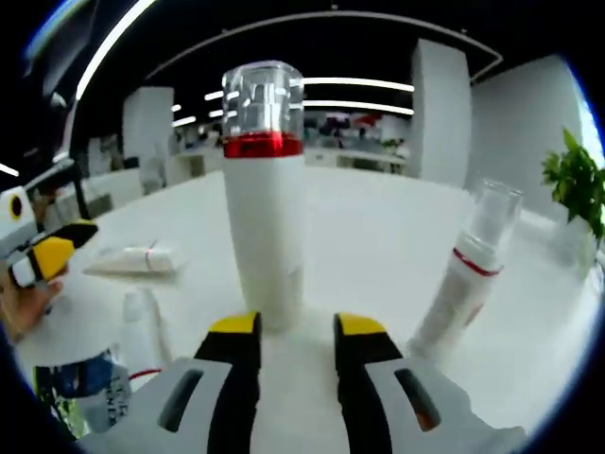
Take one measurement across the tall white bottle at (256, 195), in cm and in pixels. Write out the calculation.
Physical size ~ 4.2 cm
Endpoints: (227, 196), (304, 195)
Size in pixels = sqrt((304 - 227)**2 + (196 - 195)**2) = 77 px
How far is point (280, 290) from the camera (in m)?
0.120
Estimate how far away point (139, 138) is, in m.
2.721
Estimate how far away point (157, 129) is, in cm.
294.6
